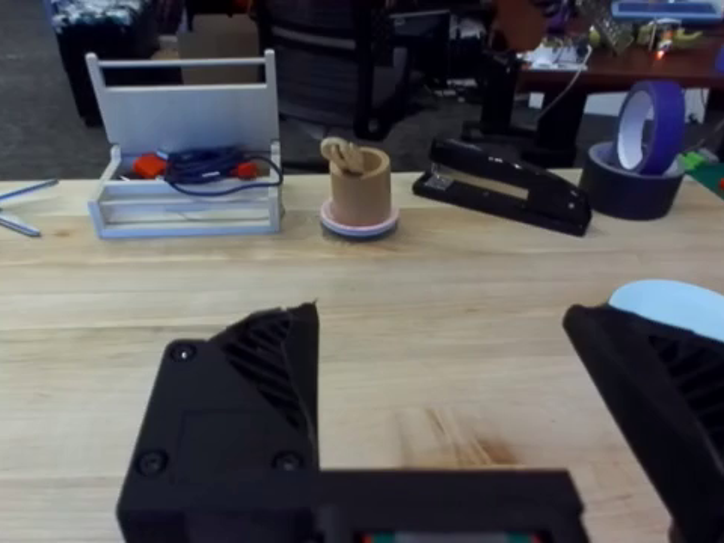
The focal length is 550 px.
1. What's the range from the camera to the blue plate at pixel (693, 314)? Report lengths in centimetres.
46.3
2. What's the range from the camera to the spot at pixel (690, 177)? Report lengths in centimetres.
67.7
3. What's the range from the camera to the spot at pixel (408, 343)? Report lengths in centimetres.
42.7
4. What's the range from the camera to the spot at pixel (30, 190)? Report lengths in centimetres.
60.4
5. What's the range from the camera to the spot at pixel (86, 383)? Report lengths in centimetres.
38.0
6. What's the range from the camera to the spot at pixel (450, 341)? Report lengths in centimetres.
43.1
